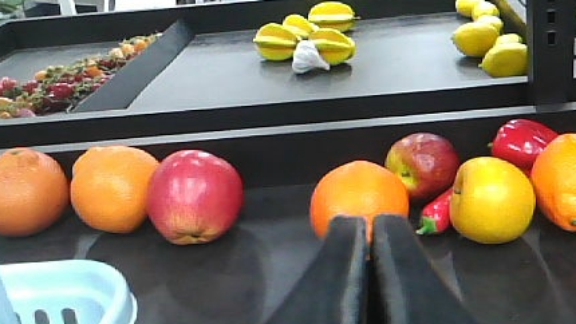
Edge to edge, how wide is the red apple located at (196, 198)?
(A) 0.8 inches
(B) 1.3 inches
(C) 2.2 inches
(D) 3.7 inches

(D)

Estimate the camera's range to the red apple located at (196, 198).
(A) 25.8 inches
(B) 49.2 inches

(A)

